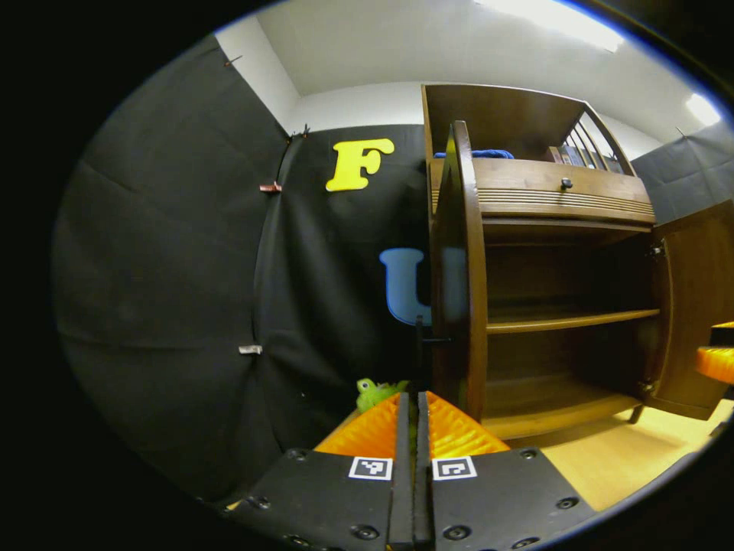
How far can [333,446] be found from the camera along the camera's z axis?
0.075m

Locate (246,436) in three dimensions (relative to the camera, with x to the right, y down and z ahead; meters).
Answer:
(-0.477, 0.644, 0.626)

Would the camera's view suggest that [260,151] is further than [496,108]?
Yes

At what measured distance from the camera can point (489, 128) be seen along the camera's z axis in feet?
2.279

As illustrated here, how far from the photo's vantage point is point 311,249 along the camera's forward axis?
3.077ft

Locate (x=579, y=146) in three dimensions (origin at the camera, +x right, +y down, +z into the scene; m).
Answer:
(0.761, -0.572, 0.527)

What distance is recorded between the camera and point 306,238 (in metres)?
0.942

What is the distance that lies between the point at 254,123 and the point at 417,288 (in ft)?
3.419

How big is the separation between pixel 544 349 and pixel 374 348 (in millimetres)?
625

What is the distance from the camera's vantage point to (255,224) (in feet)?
2.906

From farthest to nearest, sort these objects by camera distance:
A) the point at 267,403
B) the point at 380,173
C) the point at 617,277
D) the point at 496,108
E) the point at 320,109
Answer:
the point at 320,109, the point at 380,173, the point at 267,403, the point at 496,108, the point at 617,277

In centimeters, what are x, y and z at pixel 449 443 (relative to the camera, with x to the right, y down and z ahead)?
(2.9, 7.6, 7.1)

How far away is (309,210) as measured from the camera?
967mm

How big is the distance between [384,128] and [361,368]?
1239 mm

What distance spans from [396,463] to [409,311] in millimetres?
847

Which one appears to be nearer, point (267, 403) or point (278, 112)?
point (267, 403)

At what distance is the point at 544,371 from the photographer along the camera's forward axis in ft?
2.092

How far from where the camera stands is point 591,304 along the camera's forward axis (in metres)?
0.569

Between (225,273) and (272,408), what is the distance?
61.7 cm

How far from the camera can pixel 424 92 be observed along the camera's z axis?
0.538 metres

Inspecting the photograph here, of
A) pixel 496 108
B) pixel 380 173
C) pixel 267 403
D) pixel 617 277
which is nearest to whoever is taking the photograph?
pixel 617 277

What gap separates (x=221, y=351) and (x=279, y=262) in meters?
0.446

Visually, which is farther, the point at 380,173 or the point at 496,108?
the point at 380,173
